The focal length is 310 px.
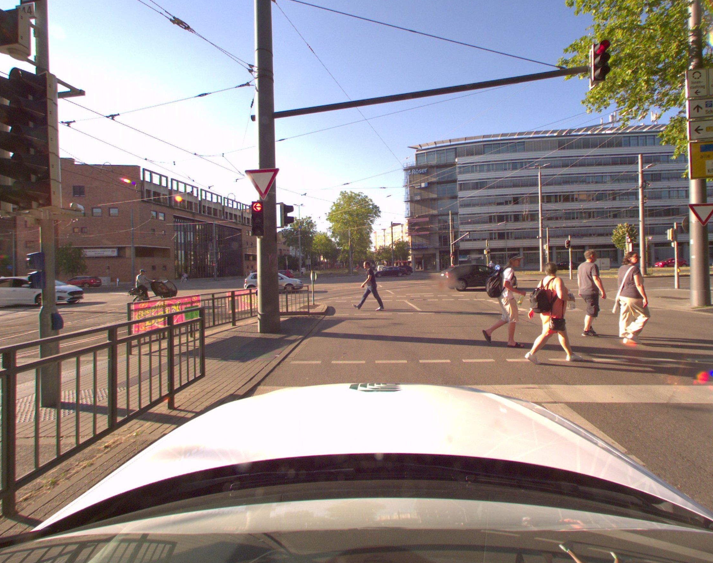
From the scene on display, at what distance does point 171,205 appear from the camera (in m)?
62.1

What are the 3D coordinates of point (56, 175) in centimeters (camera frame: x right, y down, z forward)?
(-307, -108, 329)

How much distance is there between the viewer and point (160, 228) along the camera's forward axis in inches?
2336

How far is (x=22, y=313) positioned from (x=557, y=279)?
20910 millimetres

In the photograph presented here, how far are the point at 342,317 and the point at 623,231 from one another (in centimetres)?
4502

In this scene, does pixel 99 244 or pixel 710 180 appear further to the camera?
pixel 99 244

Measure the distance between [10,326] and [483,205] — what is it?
6084cm

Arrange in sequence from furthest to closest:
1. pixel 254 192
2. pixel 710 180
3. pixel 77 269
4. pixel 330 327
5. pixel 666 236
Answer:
pixel 77 269
pixel 666 236
pixel 710 180
pixel 330 327
pixel 254 192

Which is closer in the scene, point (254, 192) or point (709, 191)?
point (254, 192)

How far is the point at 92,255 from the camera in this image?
5428 centimetres

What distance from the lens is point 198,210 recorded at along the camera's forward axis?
69257mm

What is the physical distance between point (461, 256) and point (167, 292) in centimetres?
5520

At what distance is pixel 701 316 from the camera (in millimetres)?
8272

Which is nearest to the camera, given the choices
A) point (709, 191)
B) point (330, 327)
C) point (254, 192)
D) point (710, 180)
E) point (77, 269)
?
point (254, 192)

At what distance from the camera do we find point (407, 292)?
1803 cm

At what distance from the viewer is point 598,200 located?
54355 mm

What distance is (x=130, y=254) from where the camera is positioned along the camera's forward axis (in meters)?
48.6

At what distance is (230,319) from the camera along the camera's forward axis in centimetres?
1037

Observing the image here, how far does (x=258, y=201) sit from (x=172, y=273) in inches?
2516

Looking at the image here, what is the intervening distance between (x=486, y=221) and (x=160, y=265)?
6171cm

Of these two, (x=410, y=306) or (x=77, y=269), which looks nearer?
(x=410, y=306)

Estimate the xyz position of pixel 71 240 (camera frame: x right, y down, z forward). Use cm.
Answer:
(-4729, -687, 5382)

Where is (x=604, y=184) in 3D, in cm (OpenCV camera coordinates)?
(4585, -1753, 5420)
